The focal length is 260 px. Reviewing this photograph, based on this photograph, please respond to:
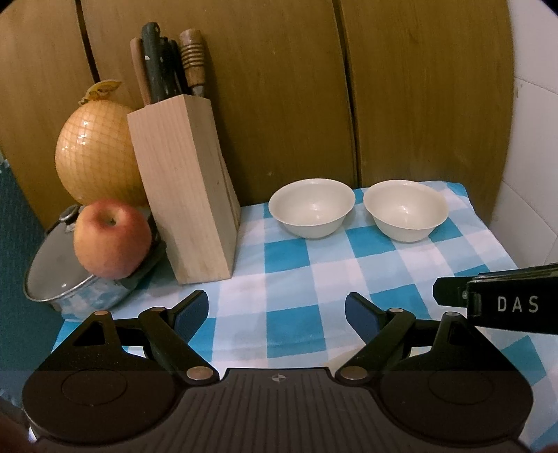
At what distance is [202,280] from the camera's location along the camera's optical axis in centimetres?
31.2

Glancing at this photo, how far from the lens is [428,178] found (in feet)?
1.35

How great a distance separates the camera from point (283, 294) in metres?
0.28

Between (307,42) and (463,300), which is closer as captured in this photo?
(463,300)

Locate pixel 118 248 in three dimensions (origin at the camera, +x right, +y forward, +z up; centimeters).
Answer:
(-14.3, 20.1, -1.0)

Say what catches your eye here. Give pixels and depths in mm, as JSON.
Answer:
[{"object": "apple", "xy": [111, 239], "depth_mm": 196}, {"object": "netted yellow fruit", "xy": [93, 153], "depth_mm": 227}, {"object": "wooden knife block", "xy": [185, 187], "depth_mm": 260}, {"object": "lidded pot", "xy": [56, 275], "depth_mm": 251}]

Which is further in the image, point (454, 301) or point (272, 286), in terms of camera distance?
point (272, 286)

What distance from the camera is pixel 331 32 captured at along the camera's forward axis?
273 millimetres

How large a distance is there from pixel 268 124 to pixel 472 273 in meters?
0.34

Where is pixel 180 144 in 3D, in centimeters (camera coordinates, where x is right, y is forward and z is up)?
(-9.9, 24.0, 9.4)

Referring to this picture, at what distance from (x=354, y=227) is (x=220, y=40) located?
32.3cm

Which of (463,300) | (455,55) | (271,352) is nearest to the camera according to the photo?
(463,300)

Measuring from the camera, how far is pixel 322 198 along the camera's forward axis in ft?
1.23

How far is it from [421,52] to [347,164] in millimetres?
232

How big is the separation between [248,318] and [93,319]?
19.8 cm

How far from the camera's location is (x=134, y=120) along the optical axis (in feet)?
0.74

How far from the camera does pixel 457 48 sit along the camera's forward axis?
256 millimetres

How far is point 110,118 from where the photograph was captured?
0.764 ft
